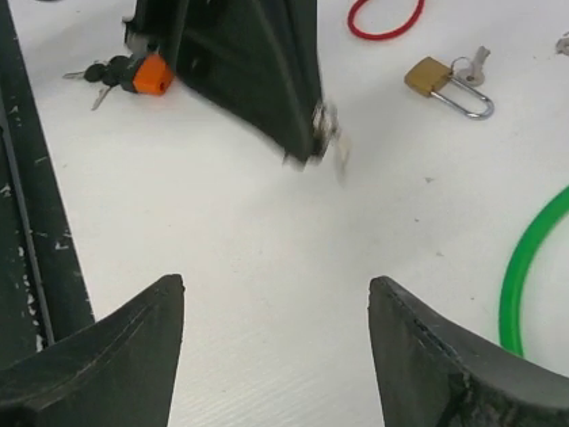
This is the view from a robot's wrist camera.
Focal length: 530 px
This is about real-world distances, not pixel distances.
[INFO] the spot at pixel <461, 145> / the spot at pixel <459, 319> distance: 14 centimeters
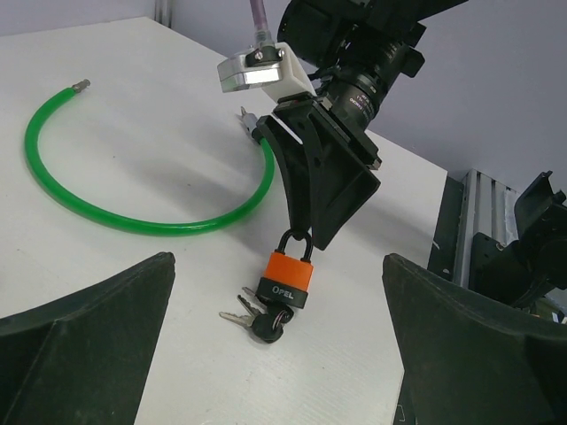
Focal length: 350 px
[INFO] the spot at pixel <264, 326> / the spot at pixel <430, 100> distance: 54 centimeters
